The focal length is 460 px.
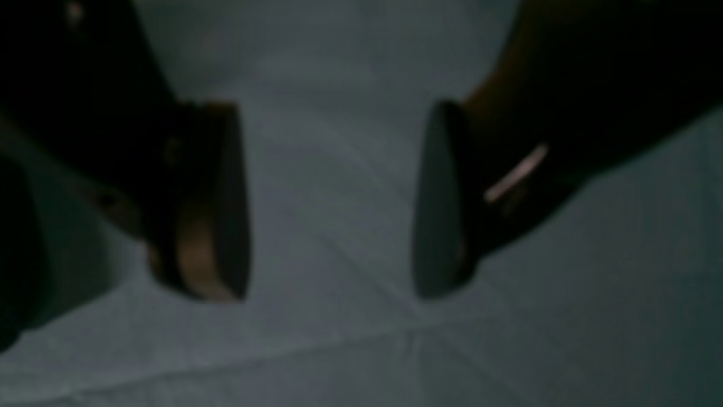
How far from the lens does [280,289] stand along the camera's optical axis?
0.220 meters

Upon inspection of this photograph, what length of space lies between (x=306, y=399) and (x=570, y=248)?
143 mm

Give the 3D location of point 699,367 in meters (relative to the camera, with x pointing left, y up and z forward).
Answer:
(-0.148, -0.074, 0.228)

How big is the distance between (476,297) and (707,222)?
0.333 ft

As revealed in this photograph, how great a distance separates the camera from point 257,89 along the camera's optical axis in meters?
0.216

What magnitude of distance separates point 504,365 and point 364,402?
0.224 ft

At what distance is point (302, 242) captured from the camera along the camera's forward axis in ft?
0.720

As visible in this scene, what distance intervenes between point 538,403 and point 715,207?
0.378 ft

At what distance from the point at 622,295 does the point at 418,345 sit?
9.3 cm

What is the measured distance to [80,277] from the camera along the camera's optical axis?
0.216 m

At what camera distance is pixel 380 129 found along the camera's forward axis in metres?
0.219

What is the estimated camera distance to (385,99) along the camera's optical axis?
0.218 meters

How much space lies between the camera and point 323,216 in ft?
0.720

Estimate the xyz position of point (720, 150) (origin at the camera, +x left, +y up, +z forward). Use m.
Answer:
(-0.153, 0.022, 0.224)

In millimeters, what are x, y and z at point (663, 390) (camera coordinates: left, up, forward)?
(-134, -84, 227)

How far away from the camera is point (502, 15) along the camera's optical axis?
0.219 m

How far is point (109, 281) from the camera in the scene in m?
0.217

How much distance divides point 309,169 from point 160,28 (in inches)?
3.65
